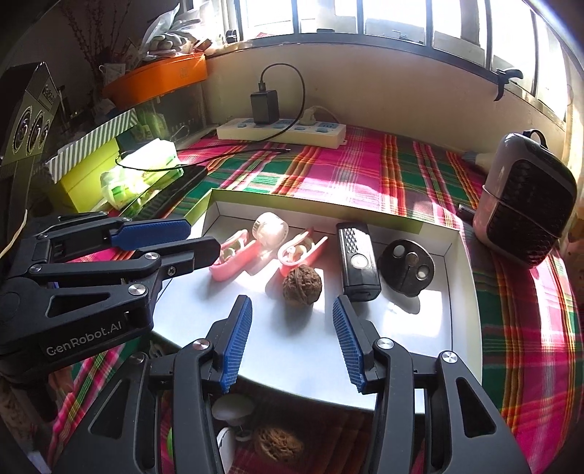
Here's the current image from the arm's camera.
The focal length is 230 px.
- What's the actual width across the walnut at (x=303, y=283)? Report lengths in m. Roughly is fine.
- 0.03 m
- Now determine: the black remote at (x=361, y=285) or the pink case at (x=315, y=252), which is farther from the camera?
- The pink case
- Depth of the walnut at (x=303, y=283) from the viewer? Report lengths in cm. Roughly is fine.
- 15 cm
